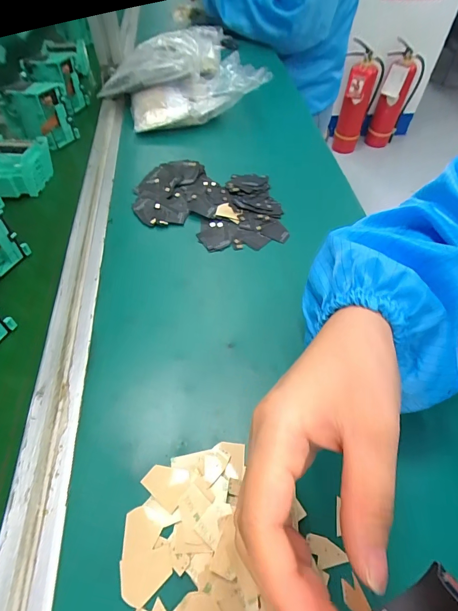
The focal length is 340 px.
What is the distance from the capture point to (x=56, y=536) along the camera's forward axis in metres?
0.21

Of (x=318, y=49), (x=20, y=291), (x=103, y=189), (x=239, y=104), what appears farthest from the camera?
(x=318, y=49)

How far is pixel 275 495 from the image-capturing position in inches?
5.07

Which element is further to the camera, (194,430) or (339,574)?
(194,430)

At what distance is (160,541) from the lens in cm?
20.9

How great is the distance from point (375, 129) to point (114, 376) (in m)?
2.18

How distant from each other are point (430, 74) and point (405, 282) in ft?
8.03

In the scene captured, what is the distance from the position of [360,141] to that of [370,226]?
204.1cm

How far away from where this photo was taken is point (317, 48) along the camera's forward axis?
2.597 ft

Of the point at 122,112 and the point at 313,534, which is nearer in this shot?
the point at 313,534

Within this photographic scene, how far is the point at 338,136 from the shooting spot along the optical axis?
1.87 m

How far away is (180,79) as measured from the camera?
52.0cm

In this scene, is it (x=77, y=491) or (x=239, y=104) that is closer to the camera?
(x=77, y=491)

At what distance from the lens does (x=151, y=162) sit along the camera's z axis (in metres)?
0.46

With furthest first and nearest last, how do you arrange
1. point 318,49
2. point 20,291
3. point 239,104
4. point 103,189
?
point 318,49 → point 239,104 → point 103,189 → point 20,291

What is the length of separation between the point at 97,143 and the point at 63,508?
1.482 feet

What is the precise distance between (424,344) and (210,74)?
60.8 cm

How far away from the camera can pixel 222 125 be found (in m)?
0.52

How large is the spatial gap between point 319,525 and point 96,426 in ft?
0.54

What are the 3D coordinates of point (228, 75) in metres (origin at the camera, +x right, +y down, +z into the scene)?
(0.000, -0.330, 0.493)

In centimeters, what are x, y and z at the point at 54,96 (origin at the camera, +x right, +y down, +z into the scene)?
(-23.0, -27.6, 45.2)

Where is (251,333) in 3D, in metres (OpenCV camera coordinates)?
(0.019, 0.025, 0.300)

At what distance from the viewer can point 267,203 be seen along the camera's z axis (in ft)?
1.34
